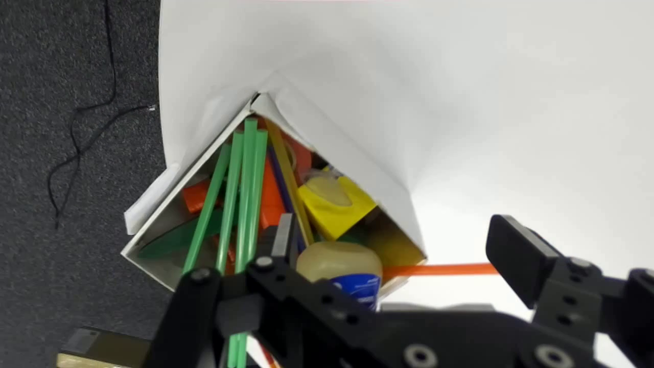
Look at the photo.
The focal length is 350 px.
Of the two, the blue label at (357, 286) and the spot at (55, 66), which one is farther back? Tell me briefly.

The farther one is the spot at (55, 66).

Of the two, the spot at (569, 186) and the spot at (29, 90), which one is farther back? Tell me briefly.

The farther one is the spot at (29, 90).

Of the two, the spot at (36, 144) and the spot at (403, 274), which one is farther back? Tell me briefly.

The farther one is the spot at (36, 144).

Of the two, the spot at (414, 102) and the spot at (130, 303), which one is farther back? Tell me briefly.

The farther one is the spot at (130, 303).

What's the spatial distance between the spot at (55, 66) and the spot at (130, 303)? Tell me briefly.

Straight line: 103.7 cm.

